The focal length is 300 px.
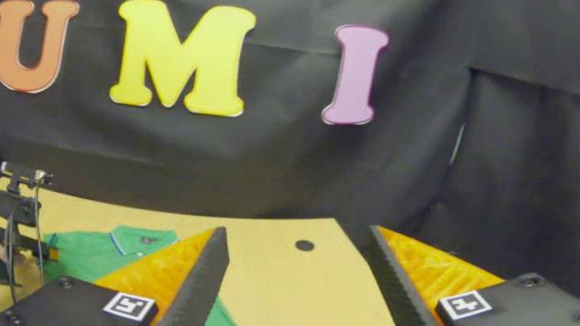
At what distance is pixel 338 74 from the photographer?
76.8 centimetres

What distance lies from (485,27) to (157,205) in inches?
47.09

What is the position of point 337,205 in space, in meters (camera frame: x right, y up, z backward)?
(0.155, -0.161, -0.966)

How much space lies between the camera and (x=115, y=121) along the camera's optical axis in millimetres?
697

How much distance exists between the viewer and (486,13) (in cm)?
68.4

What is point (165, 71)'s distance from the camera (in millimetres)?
686

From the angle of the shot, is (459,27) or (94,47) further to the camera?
(459,27)

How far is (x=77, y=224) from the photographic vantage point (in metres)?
0.648

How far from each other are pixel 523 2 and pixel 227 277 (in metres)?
1.175

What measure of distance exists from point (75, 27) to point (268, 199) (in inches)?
31.30

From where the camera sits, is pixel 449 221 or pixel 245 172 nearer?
pixel 245 172

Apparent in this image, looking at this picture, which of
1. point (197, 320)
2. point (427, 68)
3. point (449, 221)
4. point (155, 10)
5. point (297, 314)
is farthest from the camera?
point (449, 221)

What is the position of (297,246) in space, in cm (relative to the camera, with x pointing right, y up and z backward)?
(2.1, -26.6, -79.8)

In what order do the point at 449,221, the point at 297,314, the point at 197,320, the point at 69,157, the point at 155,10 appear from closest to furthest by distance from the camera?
the point at 197,320, the point at 297,314, the point at 155,10, the point at 69,157, the point at 449,221

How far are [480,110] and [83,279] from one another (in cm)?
117.4

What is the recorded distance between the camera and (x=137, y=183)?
776mm

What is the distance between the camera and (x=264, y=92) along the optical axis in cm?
76.2

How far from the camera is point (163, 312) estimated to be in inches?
3.16

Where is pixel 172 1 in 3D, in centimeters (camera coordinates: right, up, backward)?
(-31.2, 45.5, -61.5)

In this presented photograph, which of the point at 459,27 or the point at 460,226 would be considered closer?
the point at 459,27

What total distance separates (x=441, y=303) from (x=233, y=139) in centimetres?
74.8

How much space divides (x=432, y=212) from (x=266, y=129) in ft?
2.297

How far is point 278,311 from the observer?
1.796ft
